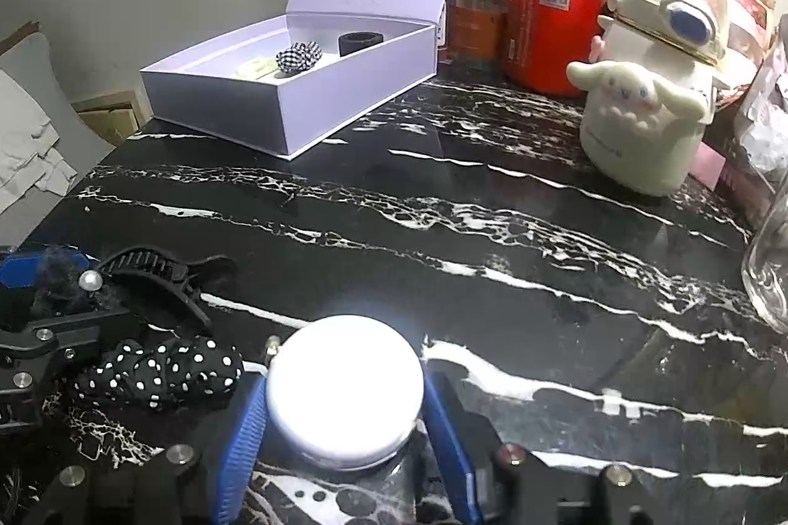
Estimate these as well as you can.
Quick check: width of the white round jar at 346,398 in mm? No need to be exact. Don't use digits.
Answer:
Forty-seven millimetres
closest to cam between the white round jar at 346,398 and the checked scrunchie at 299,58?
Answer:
The white round jar
